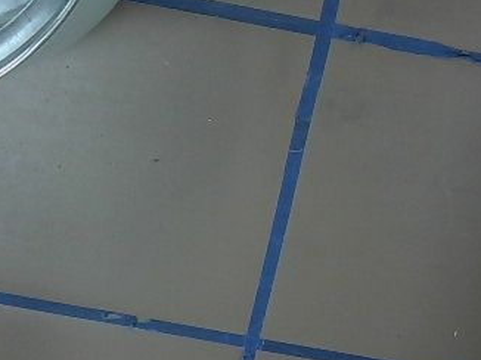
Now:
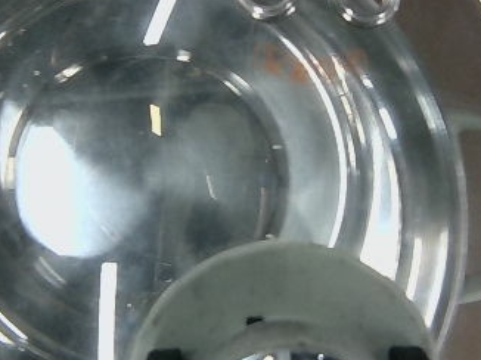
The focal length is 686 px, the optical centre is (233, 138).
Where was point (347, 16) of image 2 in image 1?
out of view
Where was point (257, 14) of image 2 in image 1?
out of view
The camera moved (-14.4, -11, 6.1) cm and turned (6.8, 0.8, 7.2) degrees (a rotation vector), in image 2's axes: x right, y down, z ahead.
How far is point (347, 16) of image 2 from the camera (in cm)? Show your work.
Same point in image 1: out of view, so can't triangulate
Estimated depth ≈ 22.3 cm
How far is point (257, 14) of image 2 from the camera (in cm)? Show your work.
Same point in image 1: out of view, so can't triangulate
Estimated depth ≈ 22.6 cm
